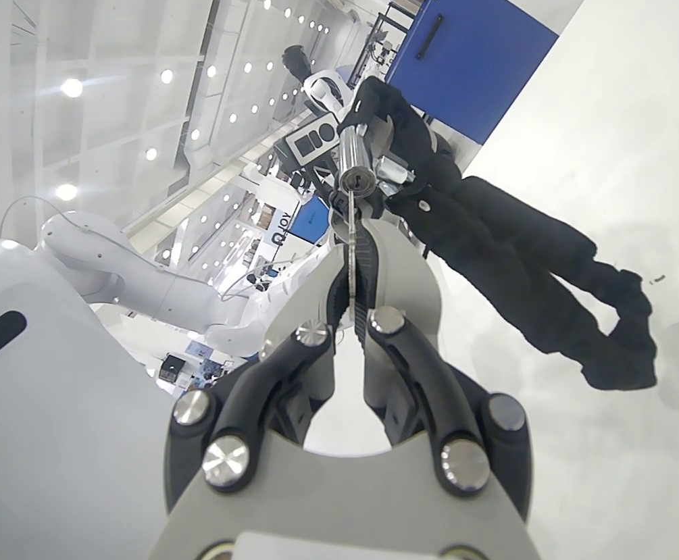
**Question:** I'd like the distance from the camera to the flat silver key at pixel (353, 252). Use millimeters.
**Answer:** 112 mm.

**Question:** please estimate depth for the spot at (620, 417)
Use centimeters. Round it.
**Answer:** 24 cm.

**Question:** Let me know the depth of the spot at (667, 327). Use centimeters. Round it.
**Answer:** 23 cm.

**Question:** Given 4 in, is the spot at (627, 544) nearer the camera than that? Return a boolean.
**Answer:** False

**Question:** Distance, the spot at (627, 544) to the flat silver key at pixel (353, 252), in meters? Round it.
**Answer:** 0.26 m.

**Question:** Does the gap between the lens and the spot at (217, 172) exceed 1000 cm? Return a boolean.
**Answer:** False

